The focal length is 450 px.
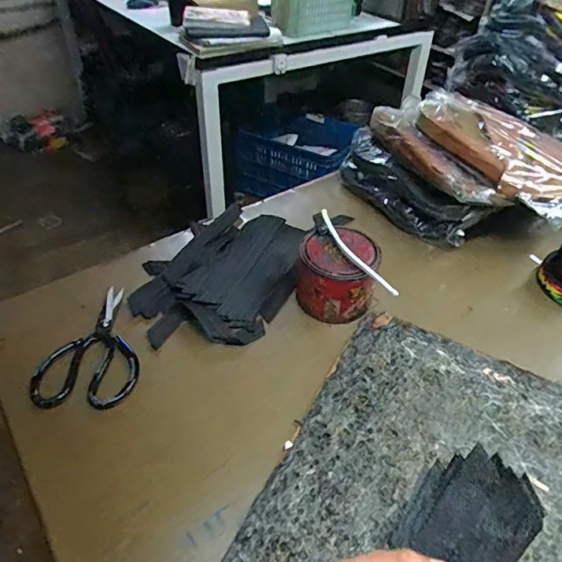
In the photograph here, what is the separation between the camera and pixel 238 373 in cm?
56.3

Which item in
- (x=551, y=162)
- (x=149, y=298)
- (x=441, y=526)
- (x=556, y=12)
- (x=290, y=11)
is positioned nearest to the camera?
(x=441, y=526)

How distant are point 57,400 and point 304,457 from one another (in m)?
0.290

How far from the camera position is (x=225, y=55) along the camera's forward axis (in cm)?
133.3

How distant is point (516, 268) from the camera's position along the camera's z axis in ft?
2.326

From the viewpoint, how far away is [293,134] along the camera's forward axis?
2223 millimetres

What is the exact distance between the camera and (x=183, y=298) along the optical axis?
626 mm

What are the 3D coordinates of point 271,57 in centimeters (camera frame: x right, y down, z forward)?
(-2.8, -69.4, 141.3)

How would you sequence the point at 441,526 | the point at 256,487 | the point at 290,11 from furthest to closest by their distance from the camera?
1. the point at 290,11
2. the point at 256,487
3. the point at 441,526

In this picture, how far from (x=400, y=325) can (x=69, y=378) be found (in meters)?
0.417

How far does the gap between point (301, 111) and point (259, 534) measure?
2068 millimetres

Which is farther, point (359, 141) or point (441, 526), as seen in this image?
point (359, 141)

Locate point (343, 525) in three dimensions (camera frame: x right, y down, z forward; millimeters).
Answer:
(58, 226, 420)

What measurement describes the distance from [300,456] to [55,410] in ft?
0.929

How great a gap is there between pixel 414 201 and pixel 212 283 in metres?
0.355

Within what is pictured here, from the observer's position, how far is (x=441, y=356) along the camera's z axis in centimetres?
56.8

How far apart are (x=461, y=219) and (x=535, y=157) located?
6.17 inches

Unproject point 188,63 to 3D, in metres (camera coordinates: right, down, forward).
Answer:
(-0.263, -0.619, 1.293)

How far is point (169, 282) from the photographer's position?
647 mm

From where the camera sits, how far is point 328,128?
7.404 ft

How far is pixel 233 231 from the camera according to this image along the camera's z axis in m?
0.741

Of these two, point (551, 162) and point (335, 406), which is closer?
point (335, 406)

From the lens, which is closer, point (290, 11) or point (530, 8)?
point (530, 8)
